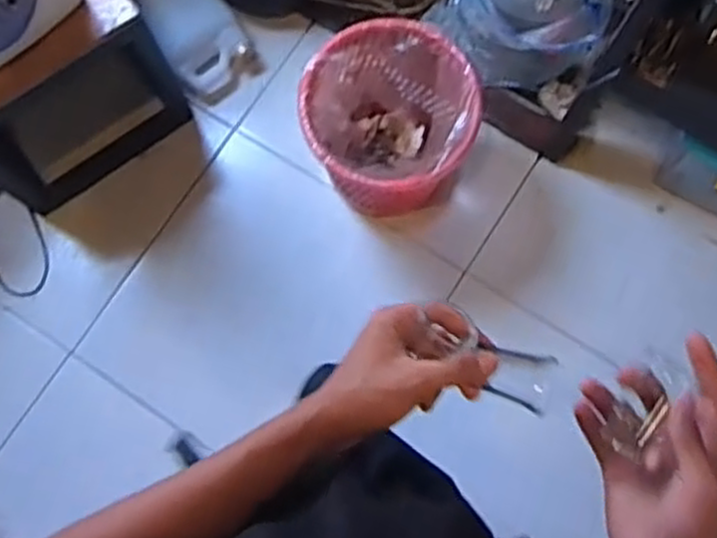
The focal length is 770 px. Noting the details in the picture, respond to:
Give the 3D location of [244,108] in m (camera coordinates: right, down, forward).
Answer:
(-0.259, -0.367, 1.751)

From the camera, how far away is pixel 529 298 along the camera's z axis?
65.14 inches

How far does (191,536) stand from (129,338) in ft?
3.851

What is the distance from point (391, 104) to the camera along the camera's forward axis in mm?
1629

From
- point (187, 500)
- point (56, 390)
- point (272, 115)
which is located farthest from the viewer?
point (272, 115)

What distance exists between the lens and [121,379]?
1588 mm

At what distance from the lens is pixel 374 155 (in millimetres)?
1649

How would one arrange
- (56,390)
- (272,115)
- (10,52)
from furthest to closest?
(272,115) > (56,390) > (10,52)

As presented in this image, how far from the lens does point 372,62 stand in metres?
1.503

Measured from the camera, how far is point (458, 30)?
167.5 centimetres

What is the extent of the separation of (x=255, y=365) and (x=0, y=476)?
547mm

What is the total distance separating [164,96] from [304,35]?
358 mm

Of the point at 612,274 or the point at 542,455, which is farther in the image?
the point at 612,274

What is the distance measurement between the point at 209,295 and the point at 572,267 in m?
0.779

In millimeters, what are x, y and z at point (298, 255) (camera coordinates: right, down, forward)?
(-128, -29, 1653)

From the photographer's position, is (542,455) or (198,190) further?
(198,190)

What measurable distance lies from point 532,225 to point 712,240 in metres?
0.383

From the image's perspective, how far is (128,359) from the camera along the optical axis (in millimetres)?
1600

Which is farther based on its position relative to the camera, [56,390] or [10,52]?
[56,390]

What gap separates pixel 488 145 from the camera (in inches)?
65.76

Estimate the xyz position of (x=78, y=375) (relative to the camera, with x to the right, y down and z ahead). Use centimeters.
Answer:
(-57.5, 21.8, 158.3)

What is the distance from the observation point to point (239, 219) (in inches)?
66.72

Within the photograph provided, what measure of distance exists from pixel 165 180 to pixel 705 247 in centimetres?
117.6
